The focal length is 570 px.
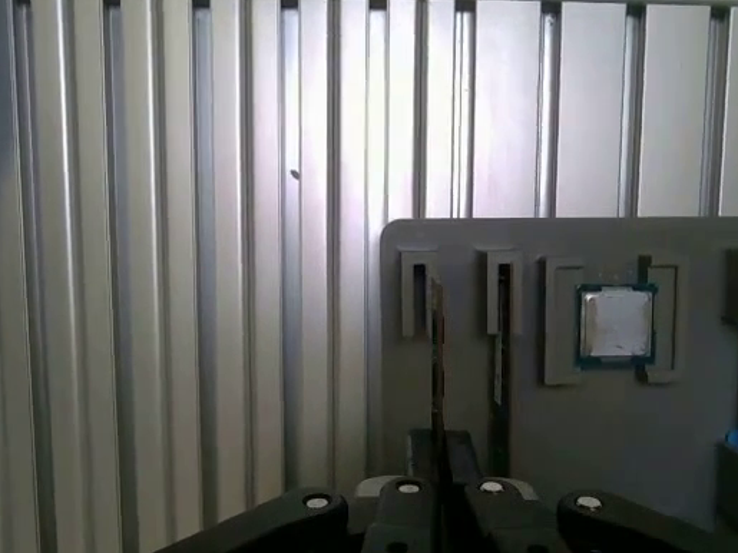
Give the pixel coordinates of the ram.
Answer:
(433, 358)

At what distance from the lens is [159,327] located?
0.884ft

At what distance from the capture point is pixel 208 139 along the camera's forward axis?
0.27 m

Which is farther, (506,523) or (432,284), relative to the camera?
(432,284)

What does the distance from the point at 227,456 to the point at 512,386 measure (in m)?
0.14

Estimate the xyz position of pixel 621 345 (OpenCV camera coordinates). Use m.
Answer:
(0.113, 0.031, 0.246)

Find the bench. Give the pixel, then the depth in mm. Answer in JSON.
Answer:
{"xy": [151, 301], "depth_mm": 269}

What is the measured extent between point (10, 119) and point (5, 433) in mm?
147

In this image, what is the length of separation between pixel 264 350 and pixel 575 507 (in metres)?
0.19

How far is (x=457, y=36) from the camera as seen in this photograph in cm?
25.8

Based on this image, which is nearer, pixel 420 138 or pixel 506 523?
pixel 506 523

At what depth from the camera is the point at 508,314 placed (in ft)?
0.78

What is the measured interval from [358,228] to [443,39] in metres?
0.09

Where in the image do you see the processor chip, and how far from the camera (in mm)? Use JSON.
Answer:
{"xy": [615, 324], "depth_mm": 245}

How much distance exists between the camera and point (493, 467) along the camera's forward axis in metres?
0.26

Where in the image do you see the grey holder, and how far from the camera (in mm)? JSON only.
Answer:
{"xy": [626, 444], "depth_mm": 260}

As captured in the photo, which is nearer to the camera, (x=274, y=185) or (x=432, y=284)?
(x=432, y=284)

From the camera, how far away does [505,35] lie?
0.844ft

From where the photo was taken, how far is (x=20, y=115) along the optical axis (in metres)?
0.27

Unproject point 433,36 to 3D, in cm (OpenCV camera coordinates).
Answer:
(3.0, -10.9, 25.8)

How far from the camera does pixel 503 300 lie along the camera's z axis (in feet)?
0.78
